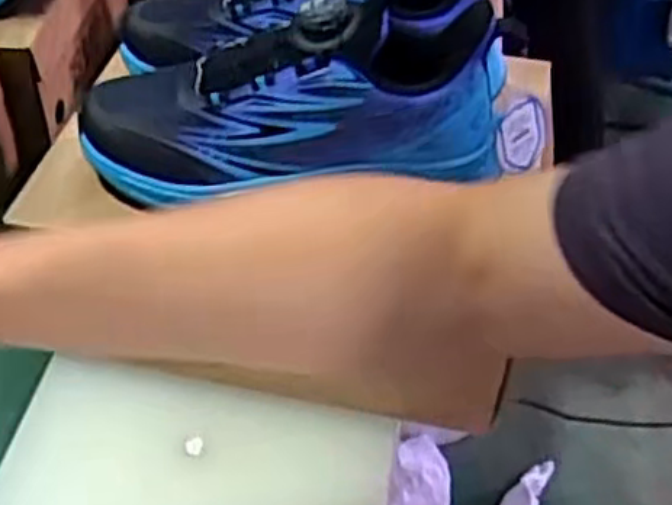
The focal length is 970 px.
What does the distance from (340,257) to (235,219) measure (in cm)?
4.8

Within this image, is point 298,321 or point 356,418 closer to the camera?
point 298,321

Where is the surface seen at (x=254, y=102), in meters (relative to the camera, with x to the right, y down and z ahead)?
(-0.046, -0.085, 0.546)

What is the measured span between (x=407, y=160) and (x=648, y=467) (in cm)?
96.9

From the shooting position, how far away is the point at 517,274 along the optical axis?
0.417 m

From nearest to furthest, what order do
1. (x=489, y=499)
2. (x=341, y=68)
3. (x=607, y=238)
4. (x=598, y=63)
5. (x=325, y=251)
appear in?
(x=607, y=238), (x=325, y=251), (x=341, y=68), (x=489, y=499), (x=598, y=63)

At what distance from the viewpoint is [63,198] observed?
595 mm

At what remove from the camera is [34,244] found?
0.392 m

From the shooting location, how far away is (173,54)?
2.024ft

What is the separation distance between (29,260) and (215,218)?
0.080 metres

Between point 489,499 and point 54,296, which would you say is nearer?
point 54,296

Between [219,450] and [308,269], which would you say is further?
[219,450]

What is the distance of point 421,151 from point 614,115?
152.1cm

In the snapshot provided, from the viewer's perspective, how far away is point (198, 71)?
22.53 inches

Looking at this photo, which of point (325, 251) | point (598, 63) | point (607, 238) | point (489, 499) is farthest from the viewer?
point (598, 63)

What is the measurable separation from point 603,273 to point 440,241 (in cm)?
8.2

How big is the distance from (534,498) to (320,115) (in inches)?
37.41

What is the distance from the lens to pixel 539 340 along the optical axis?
1.403 ft

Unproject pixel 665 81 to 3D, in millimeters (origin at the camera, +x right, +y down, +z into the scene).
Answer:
(673, -349, 1990)

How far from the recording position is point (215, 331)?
0.421 metres

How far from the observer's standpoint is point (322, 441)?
615mm

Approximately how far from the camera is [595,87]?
194.0 cm

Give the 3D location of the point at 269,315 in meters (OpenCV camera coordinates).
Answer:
(-0.029, 0.027, 0.422)
